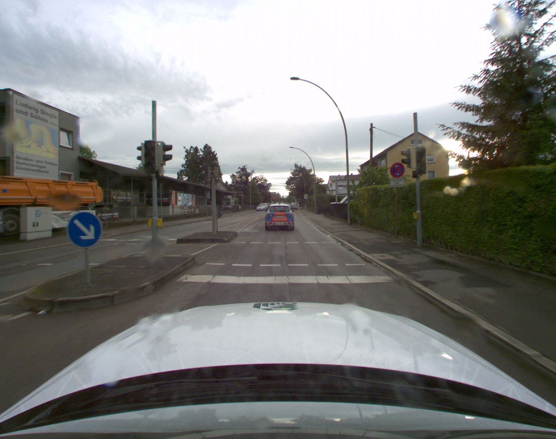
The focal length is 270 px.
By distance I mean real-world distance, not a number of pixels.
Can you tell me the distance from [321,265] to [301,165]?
71350 millimetres

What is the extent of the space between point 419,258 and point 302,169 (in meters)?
69.2

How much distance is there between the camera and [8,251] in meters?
8.78

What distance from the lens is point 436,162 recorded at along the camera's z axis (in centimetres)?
4247

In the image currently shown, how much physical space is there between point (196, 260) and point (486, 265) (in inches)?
265

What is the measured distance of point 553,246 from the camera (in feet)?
15.6

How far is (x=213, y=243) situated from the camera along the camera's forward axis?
10.5 meters

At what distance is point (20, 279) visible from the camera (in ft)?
18.7

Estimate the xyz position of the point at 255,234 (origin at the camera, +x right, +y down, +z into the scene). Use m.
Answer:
(-1.17, 0.75, 13.72)

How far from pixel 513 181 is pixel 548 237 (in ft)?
3.91

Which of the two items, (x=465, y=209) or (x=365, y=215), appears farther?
(x=365, y=215)

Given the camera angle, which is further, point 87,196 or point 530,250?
point 87,196

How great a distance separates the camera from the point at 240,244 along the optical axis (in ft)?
33.5

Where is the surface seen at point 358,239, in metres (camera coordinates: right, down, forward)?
(3.18, 0.76, 10.90)

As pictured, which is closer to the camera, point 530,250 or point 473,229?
point 530,250

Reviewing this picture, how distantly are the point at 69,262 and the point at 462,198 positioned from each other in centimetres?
1051

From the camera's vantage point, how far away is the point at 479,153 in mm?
9752

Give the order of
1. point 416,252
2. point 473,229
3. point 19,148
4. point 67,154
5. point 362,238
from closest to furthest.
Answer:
point 473,229, point 416,252, point 362,238, point 19,148, point 67,154

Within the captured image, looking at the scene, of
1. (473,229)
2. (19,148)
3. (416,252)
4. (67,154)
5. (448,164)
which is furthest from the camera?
(448,164)

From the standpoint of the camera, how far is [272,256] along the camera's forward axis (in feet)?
26.3

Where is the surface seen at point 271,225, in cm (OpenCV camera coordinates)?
(-40, 28, 1489)

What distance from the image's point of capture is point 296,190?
2996 inches

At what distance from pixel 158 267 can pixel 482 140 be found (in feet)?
37.4
